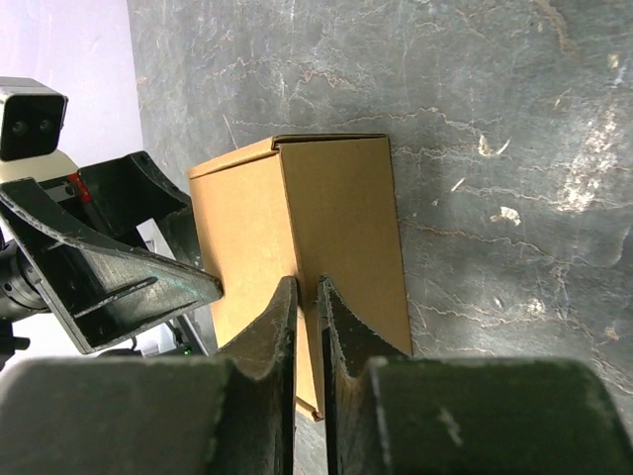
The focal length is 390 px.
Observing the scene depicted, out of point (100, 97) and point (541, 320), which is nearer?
point (541, 320)

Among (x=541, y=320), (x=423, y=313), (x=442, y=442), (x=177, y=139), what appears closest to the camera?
(x=442, y=442)

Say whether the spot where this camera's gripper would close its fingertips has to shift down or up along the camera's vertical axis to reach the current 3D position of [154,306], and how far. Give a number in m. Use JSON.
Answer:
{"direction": "down", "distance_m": 0.019}

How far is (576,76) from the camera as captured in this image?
0.108 m

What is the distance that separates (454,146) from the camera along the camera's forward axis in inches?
5.73

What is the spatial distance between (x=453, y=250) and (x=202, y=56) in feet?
0.949

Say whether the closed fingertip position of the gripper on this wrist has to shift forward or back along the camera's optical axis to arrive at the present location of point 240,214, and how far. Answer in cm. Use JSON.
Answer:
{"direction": "forward", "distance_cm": 2.4}

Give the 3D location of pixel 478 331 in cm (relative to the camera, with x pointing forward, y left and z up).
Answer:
(15.3, -6.5, -3.7)

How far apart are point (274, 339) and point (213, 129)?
29.9cm

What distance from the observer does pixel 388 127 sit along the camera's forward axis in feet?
0.563

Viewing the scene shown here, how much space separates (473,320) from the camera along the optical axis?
0.506 feet

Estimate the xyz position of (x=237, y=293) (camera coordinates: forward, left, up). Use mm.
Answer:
(195, 39, -28)

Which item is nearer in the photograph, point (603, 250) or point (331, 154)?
point (603, 250)

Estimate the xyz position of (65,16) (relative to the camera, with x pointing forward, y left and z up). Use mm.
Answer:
(556, 362, 322)

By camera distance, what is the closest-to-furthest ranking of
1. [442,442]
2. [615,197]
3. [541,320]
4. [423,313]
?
[442,442] < [615,197] < [541,320] < [423,313]

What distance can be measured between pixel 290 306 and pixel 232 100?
23.6 cm

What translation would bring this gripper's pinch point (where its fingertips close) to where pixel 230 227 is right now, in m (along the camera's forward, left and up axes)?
(0.034, 0.038, 0.023)

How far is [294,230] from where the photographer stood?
14.2 cm

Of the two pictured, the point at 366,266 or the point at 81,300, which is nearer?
the point at 366,266

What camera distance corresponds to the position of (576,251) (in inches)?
4.62

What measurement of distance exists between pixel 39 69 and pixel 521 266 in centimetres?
69.7

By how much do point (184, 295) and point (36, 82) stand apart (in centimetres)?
17.4

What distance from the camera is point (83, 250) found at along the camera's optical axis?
0.672ft

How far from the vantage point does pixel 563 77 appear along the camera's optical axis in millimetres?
111

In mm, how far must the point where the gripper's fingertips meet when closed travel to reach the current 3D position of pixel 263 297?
33

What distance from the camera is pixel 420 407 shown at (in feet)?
0.106

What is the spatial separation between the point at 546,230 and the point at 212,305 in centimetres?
17.7
